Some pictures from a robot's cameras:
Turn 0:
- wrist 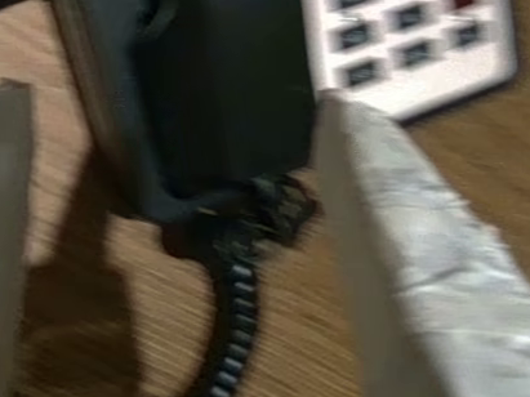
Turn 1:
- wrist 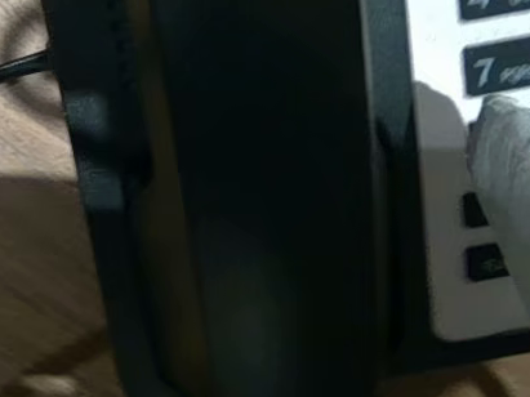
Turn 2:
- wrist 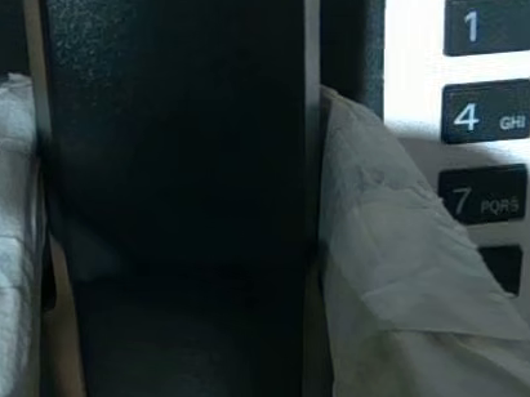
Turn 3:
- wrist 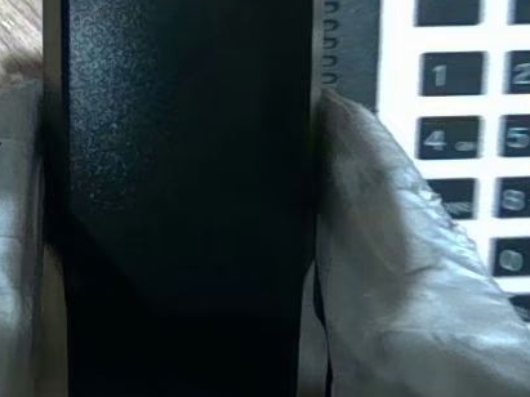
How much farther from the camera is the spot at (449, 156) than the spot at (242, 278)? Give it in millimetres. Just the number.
87
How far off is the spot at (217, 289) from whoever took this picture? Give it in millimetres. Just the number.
130
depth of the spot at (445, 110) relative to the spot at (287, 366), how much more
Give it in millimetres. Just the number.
80
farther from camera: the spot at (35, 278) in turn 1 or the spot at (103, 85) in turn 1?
spot at (35, 278) in turn 1
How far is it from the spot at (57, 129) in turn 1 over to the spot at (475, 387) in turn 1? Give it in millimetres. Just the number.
134
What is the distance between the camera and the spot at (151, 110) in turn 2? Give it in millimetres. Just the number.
120
